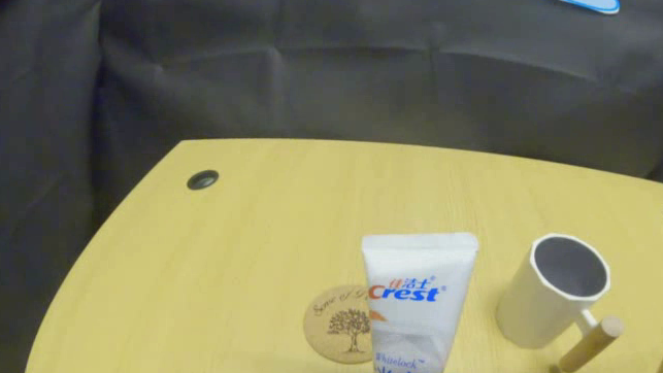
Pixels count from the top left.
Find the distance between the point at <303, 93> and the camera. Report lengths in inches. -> 28.7
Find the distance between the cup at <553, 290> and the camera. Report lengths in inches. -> 8.1
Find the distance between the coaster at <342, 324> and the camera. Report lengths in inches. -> 12.1
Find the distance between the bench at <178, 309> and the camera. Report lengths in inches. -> 13.2
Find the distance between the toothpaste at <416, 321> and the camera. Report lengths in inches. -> 3.5
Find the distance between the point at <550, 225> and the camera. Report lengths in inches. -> 16.9
